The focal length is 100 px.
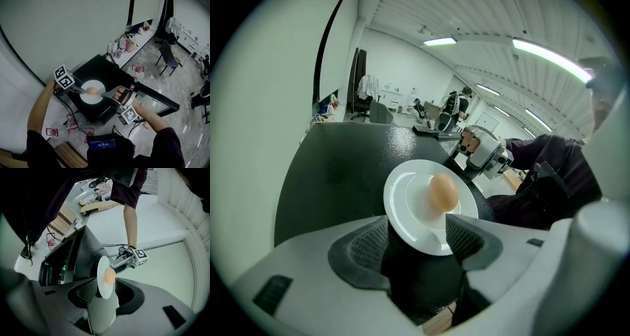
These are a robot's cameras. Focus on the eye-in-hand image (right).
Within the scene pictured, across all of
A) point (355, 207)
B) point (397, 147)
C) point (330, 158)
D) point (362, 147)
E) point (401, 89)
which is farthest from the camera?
point (401, 89)

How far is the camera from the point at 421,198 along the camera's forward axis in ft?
0.510

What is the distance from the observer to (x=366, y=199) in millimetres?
122

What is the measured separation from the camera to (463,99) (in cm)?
166.1

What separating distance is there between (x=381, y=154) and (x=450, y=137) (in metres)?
0.331

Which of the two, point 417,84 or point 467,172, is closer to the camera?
point 467,172

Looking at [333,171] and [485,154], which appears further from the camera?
[485,154]

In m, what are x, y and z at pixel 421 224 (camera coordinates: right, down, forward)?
(0.002, 0.077, 0.124)

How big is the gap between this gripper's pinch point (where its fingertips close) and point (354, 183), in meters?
0.111

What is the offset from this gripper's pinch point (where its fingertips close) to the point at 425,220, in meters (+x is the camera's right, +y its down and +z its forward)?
(0.000, 0.022, 0.020)

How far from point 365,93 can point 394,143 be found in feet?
9.595

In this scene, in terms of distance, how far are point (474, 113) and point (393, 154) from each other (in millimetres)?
7635

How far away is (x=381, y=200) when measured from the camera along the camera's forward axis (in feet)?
0.425

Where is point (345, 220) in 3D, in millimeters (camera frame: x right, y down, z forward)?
(-88, 63, 92)

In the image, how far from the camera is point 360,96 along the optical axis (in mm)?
2001

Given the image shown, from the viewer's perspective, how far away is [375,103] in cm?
123.6

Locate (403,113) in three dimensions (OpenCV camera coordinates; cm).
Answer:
(-69.1, -230.1, 384.8)

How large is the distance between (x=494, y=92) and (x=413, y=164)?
5.448m

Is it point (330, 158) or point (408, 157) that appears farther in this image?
point (408, 157)

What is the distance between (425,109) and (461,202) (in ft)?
13.851

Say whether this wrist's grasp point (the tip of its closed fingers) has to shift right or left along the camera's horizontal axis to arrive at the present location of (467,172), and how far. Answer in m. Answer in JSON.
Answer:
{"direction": "right", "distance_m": 0.112}

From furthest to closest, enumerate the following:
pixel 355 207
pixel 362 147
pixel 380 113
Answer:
1. pixel 380 113
2. pixel 362 147
3. pixel 355 207

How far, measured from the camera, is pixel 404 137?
0.265 metres

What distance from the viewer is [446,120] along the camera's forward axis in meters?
1.932

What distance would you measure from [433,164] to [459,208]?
0.100 metres

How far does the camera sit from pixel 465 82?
4.104 metres
